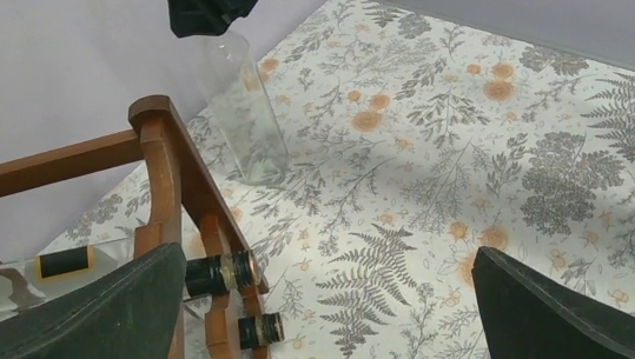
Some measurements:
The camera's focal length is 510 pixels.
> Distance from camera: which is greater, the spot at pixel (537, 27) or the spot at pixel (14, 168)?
spot at pixel (537, 27)
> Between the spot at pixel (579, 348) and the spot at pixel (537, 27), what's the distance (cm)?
80.3
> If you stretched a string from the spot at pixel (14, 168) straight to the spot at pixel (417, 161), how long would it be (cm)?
42.6
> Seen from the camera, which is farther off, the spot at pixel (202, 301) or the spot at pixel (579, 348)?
spot at pixel (202, 301)
